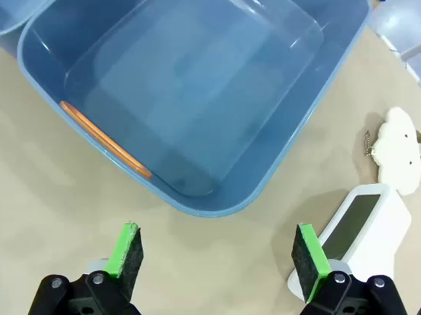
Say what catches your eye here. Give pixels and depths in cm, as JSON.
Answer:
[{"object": "basket", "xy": [194, 82], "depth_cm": 25.9}]

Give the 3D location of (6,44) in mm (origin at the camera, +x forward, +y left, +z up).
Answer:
(163, 163, 90)

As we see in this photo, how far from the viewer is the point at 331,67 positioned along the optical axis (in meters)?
0.197

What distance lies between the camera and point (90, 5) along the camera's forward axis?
0.194m

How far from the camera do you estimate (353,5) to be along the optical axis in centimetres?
22.9

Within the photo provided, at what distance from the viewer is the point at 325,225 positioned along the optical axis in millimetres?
272

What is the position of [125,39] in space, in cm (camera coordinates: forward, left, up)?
(25.1, 8.6, 11.9)

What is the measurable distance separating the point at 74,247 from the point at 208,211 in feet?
0.505

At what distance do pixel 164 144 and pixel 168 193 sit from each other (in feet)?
0.286

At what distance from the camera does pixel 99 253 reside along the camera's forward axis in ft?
0.760

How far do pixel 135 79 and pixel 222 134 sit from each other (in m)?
0.098

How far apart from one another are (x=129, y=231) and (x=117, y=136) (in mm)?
138

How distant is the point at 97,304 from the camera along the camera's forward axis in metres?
0.080

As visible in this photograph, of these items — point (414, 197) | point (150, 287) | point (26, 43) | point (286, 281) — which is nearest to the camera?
point (26, 43)

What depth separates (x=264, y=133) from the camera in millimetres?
242

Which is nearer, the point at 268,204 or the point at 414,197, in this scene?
the point at 268,204

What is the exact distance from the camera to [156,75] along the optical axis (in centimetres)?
25.3

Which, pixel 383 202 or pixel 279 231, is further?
pixel 279 231
